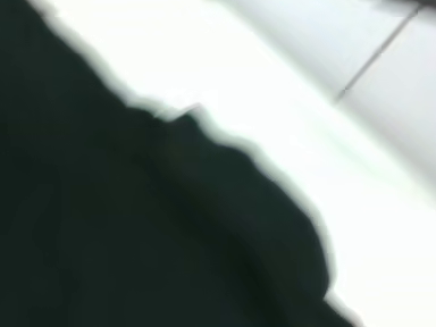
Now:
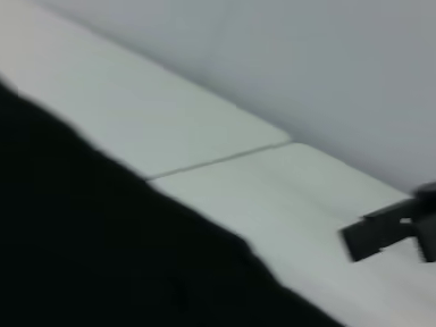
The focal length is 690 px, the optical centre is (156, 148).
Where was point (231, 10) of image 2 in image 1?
out of view
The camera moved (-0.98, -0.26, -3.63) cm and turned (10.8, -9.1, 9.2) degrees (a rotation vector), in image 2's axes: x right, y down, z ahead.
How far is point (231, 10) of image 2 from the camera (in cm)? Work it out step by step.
Same point in image 1: out of view, so can't triangulate
Estimated depth ≈ 98.6 cm
